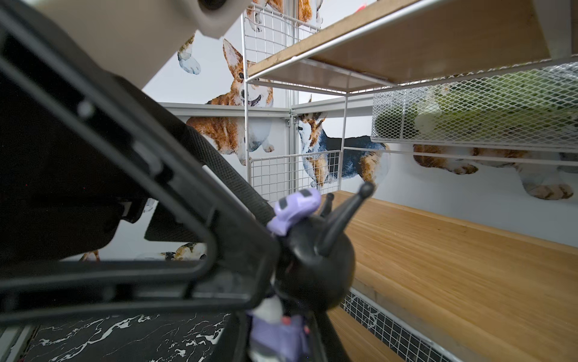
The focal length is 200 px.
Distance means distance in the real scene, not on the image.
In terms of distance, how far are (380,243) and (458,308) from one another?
0.250 feet

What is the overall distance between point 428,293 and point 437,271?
0.031 meters

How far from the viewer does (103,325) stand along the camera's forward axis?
41.0 centimetres

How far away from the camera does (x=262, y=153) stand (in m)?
0.721

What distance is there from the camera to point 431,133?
1.074 feet

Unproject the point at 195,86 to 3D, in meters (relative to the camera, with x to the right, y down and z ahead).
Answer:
(-0.240, -0.254, 0.570)

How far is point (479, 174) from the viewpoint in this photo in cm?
38.3

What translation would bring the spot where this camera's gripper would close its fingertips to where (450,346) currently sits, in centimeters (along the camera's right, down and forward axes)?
(9.1, 3.1, 1.3)

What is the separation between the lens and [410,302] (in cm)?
13.0

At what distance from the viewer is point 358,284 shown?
15.2 cm

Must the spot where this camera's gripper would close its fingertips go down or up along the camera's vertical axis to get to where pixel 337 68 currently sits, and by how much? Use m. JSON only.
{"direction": "up", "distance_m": 0.156}

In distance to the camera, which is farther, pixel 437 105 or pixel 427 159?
pixel 427 159

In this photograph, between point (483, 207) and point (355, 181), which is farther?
point (355, 181)

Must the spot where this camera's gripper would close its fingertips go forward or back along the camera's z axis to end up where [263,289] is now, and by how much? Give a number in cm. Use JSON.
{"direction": "back", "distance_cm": 4.1}

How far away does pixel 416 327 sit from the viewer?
4.78 inches

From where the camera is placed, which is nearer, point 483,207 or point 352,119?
point 483,207

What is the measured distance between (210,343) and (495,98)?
565 millimetres

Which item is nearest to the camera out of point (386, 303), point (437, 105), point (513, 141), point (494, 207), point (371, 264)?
point (386, 303)

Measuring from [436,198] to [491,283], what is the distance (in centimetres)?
36.0

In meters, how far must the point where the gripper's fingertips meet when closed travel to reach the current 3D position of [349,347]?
0.347

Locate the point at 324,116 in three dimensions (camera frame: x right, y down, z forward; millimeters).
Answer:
(141, -203, 660)

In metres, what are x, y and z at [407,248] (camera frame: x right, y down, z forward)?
(0.119, 0.057, 0.190)

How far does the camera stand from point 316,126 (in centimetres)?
69.2

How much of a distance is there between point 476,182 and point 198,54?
2.332ft

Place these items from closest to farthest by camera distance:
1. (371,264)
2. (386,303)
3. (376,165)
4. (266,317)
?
1. (266,317)
2. (386,303)
3. (371,264)
4. (376,165)

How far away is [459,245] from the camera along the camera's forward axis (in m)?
0.192

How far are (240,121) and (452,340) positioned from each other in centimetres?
64.9
